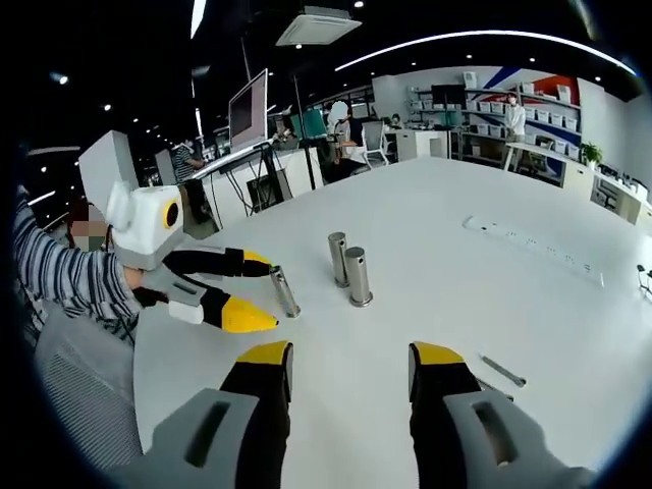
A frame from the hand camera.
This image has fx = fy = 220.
lens-to-spot at pixel (351, 384) distance (cm) = 15.3
the spot at pixel (411, 157) camera range (cm) = 316.6
depth at the spot at pixel (371, 145) (cm) = 247.8
the spot at pixel (159, 281) vs the spot at pixel (410, 290) nearer = spot at pixel (159, 281)
the spot at pixel (442, 187)–the spot at pixel (498, 321) distance (cm) = 43.4
